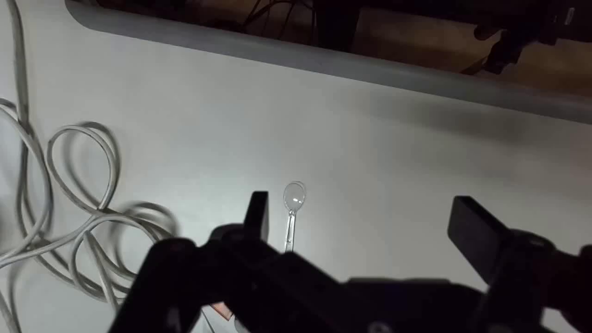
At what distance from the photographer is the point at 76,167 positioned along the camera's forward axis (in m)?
0.470

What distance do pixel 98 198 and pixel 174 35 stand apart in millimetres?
246

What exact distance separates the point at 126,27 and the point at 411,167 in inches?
16.50

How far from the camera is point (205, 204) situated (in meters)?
0.458

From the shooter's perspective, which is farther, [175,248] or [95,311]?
[95,311]

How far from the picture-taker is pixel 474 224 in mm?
140

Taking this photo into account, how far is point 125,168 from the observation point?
466 mm

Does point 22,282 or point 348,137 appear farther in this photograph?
point 22,282

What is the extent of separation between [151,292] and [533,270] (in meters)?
0.103

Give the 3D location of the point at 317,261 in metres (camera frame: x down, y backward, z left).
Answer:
(0.124, -0.450, -0.026)

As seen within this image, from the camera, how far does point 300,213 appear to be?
1.470ft

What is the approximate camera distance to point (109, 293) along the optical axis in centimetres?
45.7

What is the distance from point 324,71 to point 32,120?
409 millimetres

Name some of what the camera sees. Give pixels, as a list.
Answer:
- transparent spoon (294, 198)

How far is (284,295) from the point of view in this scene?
0.283 feet

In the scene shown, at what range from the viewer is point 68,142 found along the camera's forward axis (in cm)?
46.9

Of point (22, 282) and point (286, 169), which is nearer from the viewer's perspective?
point (286, 169)

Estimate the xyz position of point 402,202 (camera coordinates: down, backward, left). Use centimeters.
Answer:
(4.5, -43.6, -13.5)
